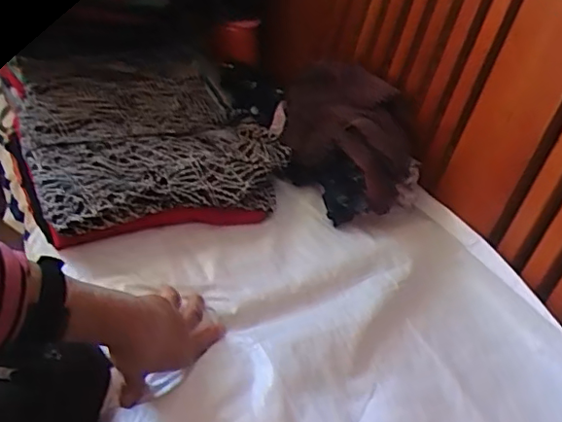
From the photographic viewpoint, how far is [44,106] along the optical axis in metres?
0.888

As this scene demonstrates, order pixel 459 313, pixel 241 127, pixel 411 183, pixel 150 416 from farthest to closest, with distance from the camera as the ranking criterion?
pixel 241 127
pixel 411 183
pixel 459 313
pixel 150 416

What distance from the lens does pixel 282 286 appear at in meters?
0.706

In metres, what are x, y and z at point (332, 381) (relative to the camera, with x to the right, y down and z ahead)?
(0.053, 0.176, 0.613)

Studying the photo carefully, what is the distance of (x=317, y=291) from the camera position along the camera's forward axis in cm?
69.9

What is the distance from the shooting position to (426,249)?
76.5 cm

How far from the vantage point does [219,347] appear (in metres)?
0.639

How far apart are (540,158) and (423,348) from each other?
25.8 cm

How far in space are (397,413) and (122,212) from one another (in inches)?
15.49

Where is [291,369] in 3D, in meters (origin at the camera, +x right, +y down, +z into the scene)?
(0.011, 0.164, 0.615)

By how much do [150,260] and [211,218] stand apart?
102 mm

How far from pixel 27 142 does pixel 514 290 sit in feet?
2.145

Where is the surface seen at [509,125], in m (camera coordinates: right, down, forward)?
(0.280, -0.105, 0.730)

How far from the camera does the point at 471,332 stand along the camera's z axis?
2.228ft

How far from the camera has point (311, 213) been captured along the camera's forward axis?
81.6cm

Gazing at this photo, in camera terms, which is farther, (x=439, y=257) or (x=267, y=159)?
(x=267, y=159)

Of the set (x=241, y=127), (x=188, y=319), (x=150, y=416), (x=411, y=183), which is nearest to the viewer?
(x=150, y=416)

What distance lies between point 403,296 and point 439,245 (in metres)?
0.102

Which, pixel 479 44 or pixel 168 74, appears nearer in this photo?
pixel 479 44

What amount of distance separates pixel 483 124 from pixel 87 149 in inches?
20.82

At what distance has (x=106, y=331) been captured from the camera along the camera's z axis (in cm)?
50.5

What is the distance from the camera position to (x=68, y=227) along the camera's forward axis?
689mm
